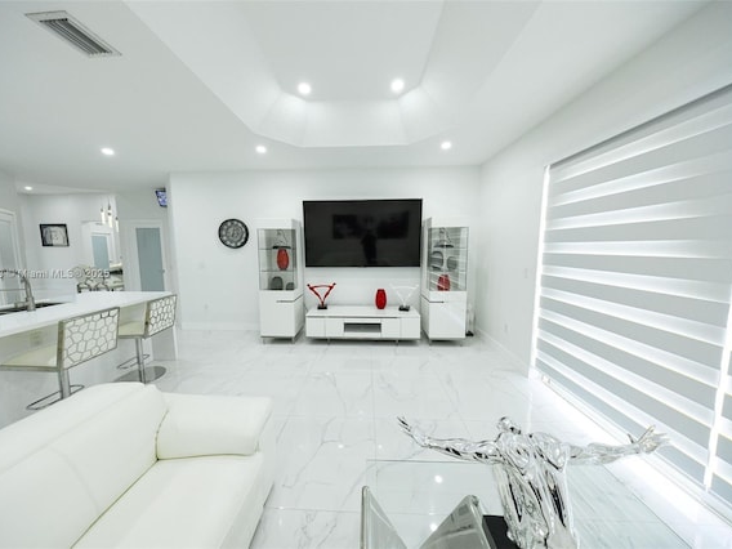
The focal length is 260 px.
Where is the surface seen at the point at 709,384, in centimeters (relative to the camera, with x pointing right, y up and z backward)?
(182, -59, -144)

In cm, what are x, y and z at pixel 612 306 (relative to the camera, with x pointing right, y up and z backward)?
(181, -23, -197)

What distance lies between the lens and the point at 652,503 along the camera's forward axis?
1.48 meters

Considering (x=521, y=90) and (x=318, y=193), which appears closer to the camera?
(x=521, y=90)

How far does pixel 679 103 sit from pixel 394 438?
8.85ft

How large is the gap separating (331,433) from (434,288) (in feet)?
7.81

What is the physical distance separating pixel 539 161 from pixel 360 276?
2607 mm

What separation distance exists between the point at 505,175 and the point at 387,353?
8.87 feet

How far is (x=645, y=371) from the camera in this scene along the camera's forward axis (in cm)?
174

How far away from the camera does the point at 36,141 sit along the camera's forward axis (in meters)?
2.78

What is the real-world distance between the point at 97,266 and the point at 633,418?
1009 centimetres

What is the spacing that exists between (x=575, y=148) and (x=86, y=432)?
3523 millimetres

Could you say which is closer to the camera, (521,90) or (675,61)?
(675,61)

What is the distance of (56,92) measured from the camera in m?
1.97

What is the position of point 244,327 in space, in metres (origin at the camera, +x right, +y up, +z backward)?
(-2.07, -0.90, -4.27)

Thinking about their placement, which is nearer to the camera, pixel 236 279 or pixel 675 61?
pixel 675 61

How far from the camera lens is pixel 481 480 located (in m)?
1.25

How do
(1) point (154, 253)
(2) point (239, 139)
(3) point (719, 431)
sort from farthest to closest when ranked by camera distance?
(1) point (154, 253), (2) point (239, 139), (3) point (719, 431)

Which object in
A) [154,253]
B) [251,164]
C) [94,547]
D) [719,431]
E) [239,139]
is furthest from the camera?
[154,253]

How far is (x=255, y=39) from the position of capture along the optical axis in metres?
2.09

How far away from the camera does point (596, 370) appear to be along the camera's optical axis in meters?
2.11

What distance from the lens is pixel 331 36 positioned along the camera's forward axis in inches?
80.8

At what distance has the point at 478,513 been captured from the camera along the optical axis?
3.37 feet
